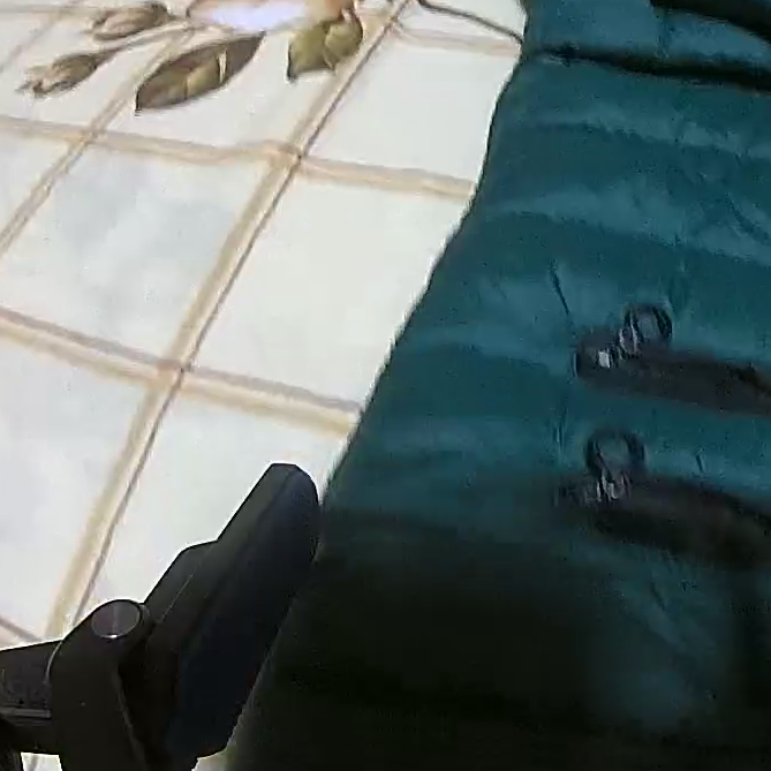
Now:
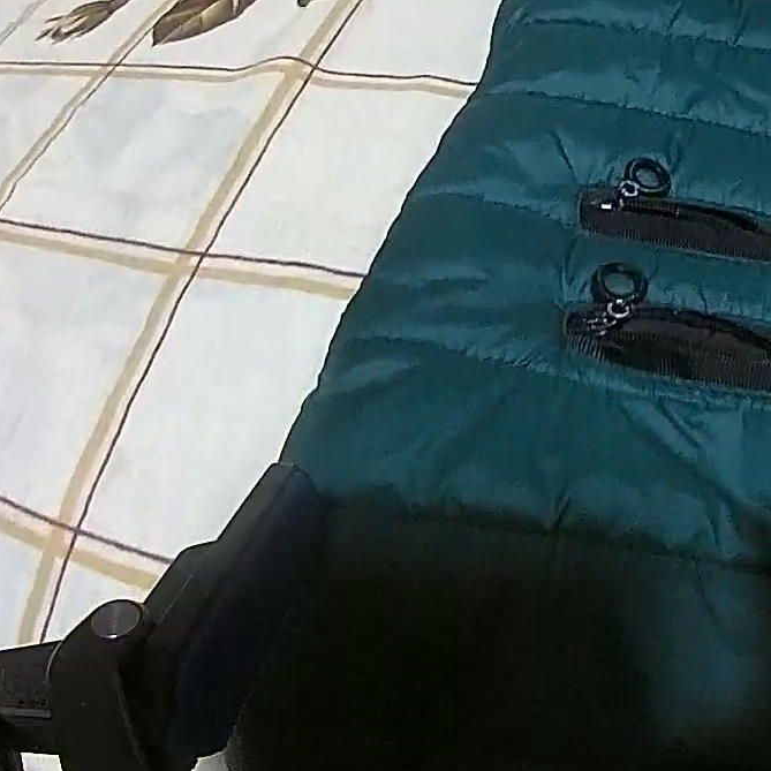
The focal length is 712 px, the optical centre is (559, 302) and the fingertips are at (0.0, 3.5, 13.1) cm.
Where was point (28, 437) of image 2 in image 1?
[12, 550]
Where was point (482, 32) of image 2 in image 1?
[480, 123]
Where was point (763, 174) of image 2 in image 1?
[767, 315]
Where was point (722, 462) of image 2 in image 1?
[709, 643]
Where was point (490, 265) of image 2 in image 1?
[483, 423]
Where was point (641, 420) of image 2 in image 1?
[632, 602]
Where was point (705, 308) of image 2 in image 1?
[702, 476]
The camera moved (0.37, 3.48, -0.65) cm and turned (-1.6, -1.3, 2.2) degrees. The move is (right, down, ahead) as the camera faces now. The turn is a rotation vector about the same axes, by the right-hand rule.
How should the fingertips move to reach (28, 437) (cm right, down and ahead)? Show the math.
Same point in image 1: (12, 550)
Lens distortion: too large to triangulate
Depth ≈ 16.8 cm
Right of the camera ≈ -16.0 cm
Down from the camera ≈ 4.1 cm
Offset = (right, down, depth) - fingertips = (-16.0, 4.1, 16.8) - (0.0, 3.5, 13.1) = (-16.0, 0.6, 3.7) cm
Between the fingers? no
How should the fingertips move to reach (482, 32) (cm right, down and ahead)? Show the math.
Same point in image 1: (480, 123)
Lens distortion: too large to triangulate
Depth ≈ 28.7 cm
Right of the camera ≈ -3.3 cm
Down from the camera ≈ -11.5 cm
Offset = (right, down, depth) - fingertips = (-3.3, -11.5, 28.7) - (0.0, 3.5, 13.1) = (-3.3, -15.0, 15.6) cm
Between the fingers? no
